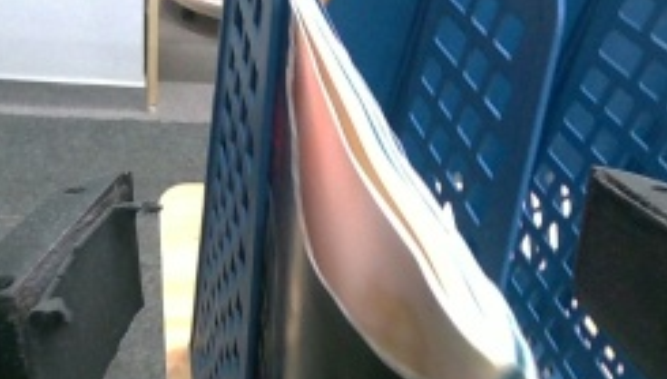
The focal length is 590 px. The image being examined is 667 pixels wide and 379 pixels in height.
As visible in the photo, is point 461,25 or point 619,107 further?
point 619,107

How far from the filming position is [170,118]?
156.8cm

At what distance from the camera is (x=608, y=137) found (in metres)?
0.264

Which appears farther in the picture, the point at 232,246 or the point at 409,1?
the point at 409,1

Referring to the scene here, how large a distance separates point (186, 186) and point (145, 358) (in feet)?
2.083

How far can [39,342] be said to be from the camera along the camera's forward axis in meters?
0.067

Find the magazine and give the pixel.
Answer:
(374, 293)

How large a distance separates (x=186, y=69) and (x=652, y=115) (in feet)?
5.500

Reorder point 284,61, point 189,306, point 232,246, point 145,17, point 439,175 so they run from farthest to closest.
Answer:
point 145,17, point 189,306, point 439,175, point 232,246, point 284,61

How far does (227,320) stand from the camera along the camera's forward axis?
226 millimetres

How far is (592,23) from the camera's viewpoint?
0.887ft

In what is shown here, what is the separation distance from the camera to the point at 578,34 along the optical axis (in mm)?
278

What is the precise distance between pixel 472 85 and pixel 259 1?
0.285 feet

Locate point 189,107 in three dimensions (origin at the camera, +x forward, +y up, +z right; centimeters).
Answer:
(162.5, 22.9, -40.5)

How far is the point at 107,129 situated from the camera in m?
1.472

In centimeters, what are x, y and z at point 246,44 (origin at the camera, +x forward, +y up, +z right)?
(18.9, 4.7, -2.8)

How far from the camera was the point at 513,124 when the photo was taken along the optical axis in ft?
0.626

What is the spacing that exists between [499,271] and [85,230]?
5.84 inches
